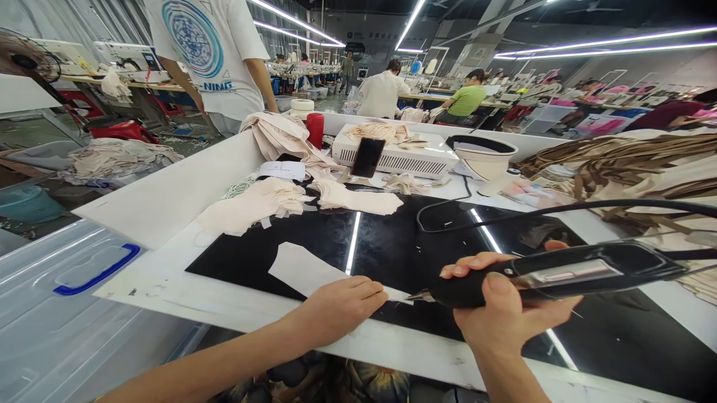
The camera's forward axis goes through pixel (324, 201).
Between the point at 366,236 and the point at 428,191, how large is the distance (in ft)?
1.067

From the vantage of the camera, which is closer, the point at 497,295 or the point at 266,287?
the point at 497,295

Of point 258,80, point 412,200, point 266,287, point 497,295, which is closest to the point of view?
point 497,295

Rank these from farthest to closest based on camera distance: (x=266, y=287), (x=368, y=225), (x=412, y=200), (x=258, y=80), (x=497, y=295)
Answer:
(x=258, y=80), (x=412, y=200), (x=368, y=225), (x=266, y=287), (x=497, y=295)

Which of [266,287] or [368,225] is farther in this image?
[368,225]

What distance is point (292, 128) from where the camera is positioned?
54.5cm

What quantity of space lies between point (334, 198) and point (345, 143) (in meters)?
0.278

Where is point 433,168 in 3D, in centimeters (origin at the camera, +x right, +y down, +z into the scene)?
(36.4, -14.4, 57.9)

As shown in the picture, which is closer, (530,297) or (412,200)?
(530,297)

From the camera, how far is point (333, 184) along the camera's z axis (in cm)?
47.6

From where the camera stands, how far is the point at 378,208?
1.458 feet

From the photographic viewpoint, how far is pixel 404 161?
0.564 metres

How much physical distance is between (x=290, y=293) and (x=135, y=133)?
2235 millimetres

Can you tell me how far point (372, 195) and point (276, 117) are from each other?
1.391 ft

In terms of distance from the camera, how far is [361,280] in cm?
25.7

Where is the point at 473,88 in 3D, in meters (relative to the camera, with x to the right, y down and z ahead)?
(1.712, -1.708, 1.976)

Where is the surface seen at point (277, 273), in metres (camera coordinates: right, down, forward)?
(-0.079, 0.164, 0.298)

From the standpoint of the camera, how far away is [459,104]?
6.907 ft

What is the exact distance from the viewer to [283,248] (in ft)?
1.107

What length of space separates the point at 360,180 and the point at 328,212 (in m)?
0.199

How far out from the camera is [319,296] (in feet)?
0.785

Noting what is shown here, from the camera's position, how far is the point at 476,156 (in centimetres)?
57.4

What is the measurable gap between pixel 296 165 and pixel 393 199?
307 millimetres
